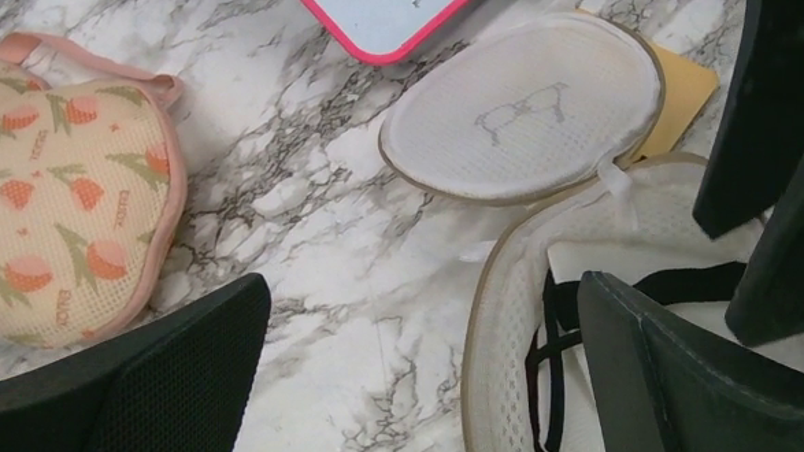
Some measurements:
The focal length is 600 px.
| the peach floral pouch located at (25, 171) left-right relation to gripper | Left. |
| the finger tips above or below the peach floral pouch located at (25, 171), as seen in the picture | Below. |
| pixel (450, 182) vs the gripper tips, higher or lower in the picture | Higher. |
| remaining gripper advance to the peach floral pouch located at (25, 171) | 17 cm. |
